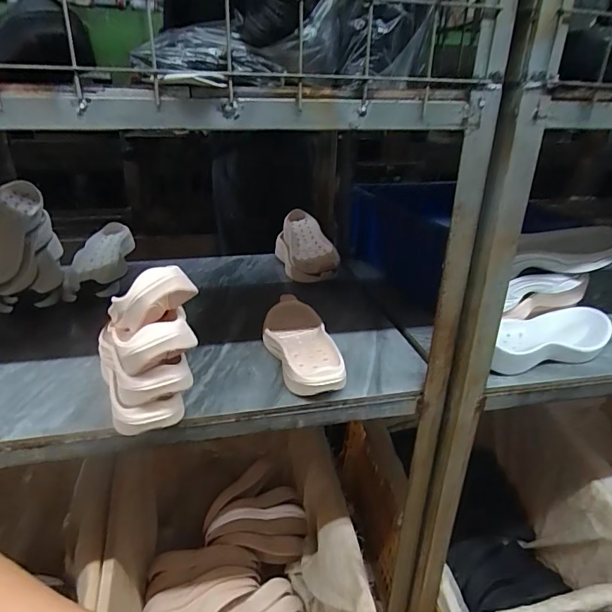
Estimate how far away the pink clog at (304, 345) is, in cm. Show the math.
Opposite edges: (283, 294), (334, 391)
True span across the line of sight ≈ 17.7 cm
Span in pixels = √((334 - 283)² + (391 - 294)²) = 110 px
Focal length ≈ 460 px
Depth = focal length · true span / span in pixels = 460 · 17.7 / 110 = 74.0 cm
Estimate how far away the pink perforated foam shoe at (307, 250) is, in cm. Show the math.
Opposite edges: (286, 214), (331, 278)
True span across the line of sight ≈ 18.4 cm
Span in pixels = √((331 - 286)² + (278 - 214)²) = 78 px
Depth = focal length · true span / span in pixels = 460 · 18.4 / 78 = 108.5 cm
